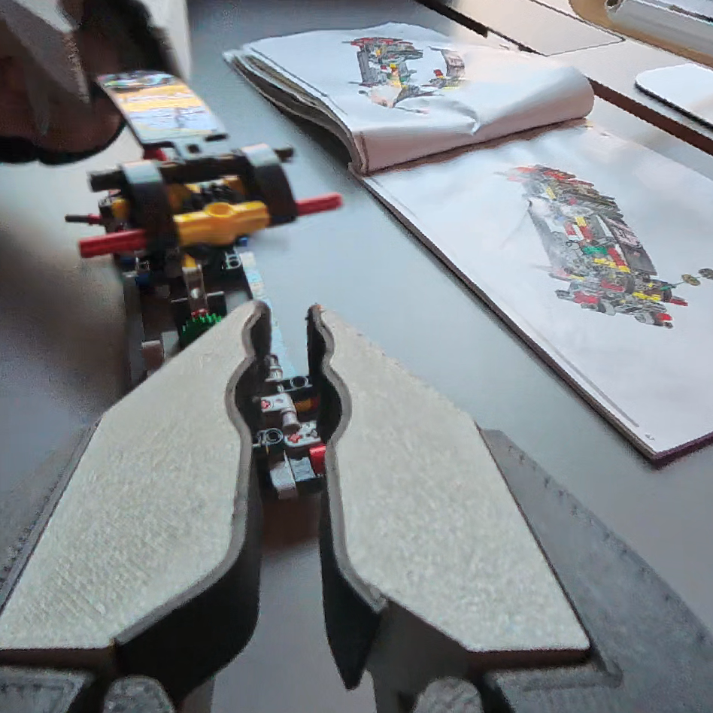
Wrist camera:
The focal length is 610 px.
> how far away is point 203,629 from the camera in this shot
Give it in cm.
6.7 centimetres
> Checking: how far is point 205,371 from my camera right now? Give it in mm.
107 millimetres
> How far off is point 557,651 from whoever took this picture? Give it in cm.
6.6 centimetres
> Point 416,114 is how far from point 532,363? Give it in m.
0.226 metres
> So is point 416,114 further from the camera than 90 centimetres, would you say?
no
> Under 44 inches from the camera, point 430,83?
yes
